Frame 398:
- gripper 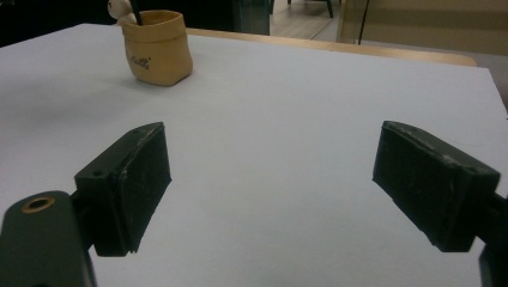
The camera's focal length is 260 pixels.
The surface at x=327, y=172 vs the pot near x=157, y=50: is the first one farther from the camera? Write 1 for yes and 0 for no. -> 0
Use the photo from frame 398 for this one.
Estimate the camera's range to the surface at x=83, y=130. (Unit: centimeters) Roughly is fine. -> 27 cm
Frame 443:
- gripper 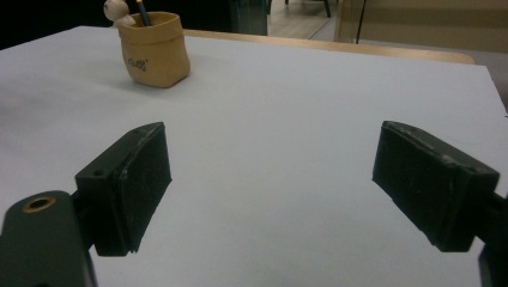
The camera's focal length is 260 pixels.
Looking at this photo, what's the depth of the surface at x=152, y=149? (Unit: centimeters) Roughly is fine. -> 9 cm
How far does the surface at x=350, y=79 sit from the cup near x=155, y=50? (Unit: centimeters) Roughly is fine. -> 24 cm
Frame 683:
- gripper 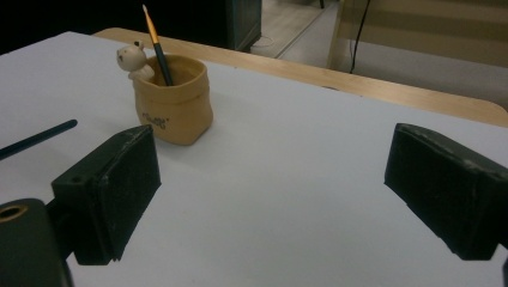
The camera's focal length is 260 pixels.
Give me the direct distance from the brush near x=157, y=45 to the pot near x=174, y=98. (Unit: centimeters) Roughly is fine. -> 8 cm
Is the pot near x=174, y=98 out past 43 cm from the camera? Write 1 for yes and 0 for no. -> 0
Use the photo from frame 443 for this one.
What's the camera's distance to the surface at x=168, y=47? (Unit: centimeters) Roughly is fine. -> 31 cm
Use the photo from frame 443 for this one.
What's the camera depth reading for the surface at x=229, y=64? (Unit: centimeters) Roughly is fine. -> 39 cm
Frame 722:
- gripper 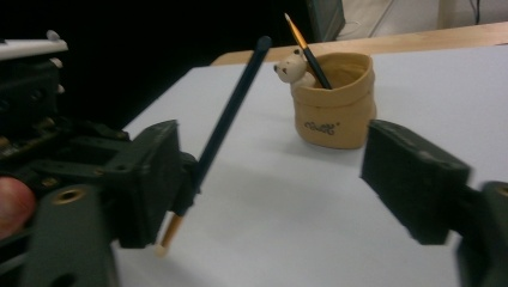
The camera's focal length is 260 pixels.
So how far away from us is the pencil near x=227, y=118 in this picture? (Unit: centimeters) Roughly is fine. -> 11 cm
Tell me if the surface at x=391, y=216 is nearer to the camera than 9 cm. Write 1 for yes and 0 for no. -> 0
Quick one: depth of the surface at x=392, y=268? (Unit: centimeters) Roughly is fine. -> 18 cm
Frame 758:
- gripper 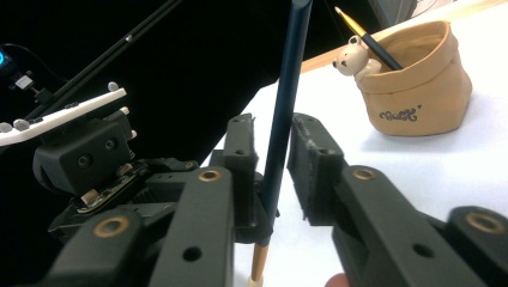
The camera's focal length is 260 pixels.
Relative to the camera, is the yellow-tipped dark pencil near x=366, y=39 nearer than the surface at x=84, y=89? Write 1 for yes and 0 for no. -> 1
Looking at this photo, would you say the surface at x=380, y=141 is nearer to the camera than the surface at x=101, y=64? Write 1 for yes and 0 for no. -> 1
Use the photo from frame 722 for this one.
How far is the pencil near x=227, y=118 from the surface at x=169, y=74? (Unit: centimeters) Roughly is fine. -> 134 cm
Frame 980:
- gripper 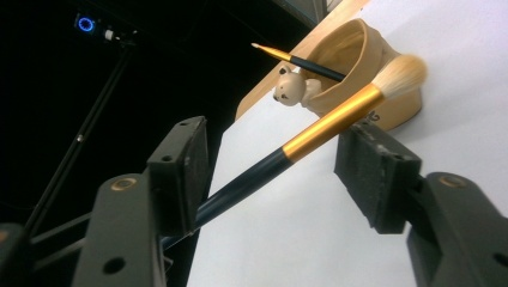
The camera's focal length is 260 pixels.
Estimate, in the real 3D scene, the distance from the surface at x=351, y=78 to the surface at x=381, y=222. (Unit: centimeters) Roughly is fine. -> 13 cm
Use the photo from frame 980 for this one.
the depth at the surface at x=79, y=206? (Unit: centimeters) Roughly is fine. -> 100 cm
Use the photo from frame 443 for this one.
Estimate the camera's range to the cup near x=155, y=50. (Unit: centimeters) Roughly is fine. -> 31 cm
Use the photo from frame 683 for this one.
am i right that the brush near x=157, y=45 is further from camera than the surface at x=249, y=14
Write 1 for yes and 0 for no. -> 0
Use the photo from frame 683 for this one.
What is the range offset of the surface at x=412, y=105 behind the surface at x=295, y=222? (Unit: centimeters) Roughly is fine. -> 16 cm
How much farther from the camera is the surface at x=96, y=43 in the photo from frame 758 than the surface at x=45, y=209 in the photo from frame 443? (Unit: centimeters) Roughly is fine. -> 98 cm
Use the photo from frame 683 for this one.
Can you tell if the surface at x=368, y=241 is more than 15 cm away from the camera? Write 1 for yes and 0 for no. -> 1
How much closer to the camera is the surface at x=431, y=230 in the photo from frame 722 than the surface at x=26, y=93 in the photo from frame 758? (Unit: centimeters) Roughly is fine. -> 89 cm
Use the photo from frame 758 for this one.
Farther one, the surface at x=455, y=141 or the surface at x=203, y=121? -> the surface at x=203, y=121
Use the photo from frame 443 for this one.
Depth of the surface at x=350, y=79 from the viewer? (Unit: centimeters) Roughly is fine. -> 32 cm
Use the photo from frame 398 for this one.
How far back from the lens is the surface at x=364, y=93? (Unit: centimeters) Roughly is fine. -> 30 cm
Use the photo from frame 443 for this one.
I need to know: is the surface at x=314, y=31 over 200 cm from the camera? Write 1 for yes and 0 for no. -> 1
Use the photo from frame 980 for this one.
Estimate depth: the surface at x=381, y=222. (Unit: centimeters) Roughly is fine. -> 8 cm
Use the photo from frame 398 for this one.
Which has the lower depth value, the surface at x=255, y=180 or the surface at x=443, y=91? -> the surface at x=255, y=180
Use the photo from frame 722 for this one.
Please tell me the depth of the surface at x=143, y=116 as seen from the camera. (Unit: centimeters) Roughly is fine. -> 52 cm
